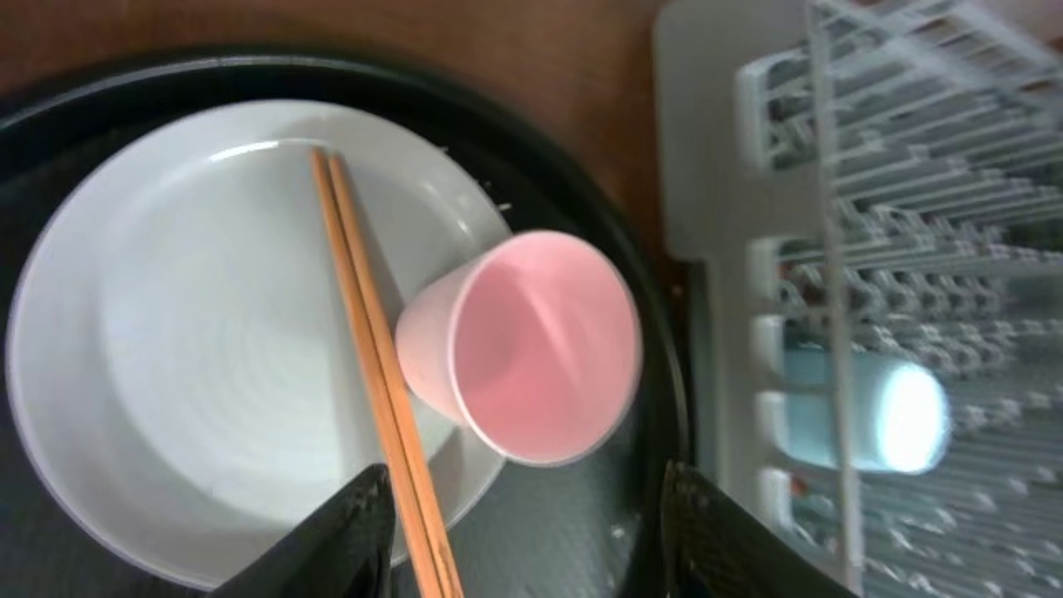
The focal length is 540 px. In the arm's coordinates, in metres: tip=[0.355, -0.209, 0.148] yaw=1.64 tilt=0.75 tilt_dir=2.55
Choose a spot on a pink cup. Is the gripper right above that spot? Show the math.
Pink cup: pixel (532, 348)
Where the gripper would land: (344, 413)
Gap right in the picture ~ 0.058 m
Gap up in the picture ~ 0.028 m
Picture right, in the arm's axes = (cos(yaw), sin(yaw)) = (cos(1.64), sin(1.64)) = (-0.069, 0.998)
Picture up, in the arm's axes = (-sin(yaw), cos(yaw)) = (-0.998, -0.069)
Move = gap right * picture right + gap up * picture up = 0.058 * (-0.069, 0.998) + 0.028 * (-0.998, -0.069) = (-0.032, 0.056) m
New position = tip + move = (0.355, -0.209) + (-0.032, 0.056) = (0.323, -0.153) m
Length of the move = sqrt((-0.032)**2 + 0.056**2) = 0.064 m
Lined up (within 0.02 m)? 0.064 >= 0.02, so no
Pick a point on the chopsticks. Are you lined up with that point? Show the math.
Chopsticks: pixel (374, 374)
Where the gripper would land: (344, 413)
Gap right in the picture ~ 0.008 m
Gap up in the picture ~ 0.016 m
Picture right, in the arm's axes = (cos(yaw), sin(yaw)) = (cos(1.64), sin(1.64)) = (-0.069, 0.998)
Picture up, in the arm's axes = (-sin(yaw), cos(yaw)) = (-0.998, -0.069)
Move = gap right * picture right + gap up * picture up = 0.008 * (-0.069, 0.998) + 0.016 * (-0.998, -0.069) = (-0.017, 0.007) m
New position = tip + move = (0.355, -0.209) + (-0.017, 0.007) = (0.338, -0.202) m
Length of the move = sqrt((-0.017)**2 + 0.007**2) = 0.018 m
Lined up (within 0.02 m)? 0.018 < 0.02, so yes
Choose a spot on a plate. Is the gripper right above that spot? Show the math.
Plate: pixel (168, 334)
Where the gripper would land: (344, 413)
Gap right in the picture ~ -0.065 m
Gap up in the picture ~ 0.031 m
Picture right, in the arm's axes = (cos(yaw), sin(yaw)) = (cos(1.64), sin(1.64)) = (-0.069, 0.998)
Picture up, in the arm's axes = (-sin(yaw), cos(yaw)) = (-0.998, -0.069)
Move = gap right * picture right + gap up * picture up = -0.065 * (-0.069, 0.998) + 0.031 * (-0.998, -0.069) = (-0.026, -0.067) m
New position = tip + move = (0.355, -0.209) + (-0.026, -0.067) = (0.329, -0.276) m
Length of the move = sqrt((-0.026)**2 + (-0.067)**2) = 0.072 m
Lined up (within 0.02 m)? 0.072 >= 0.02, so no
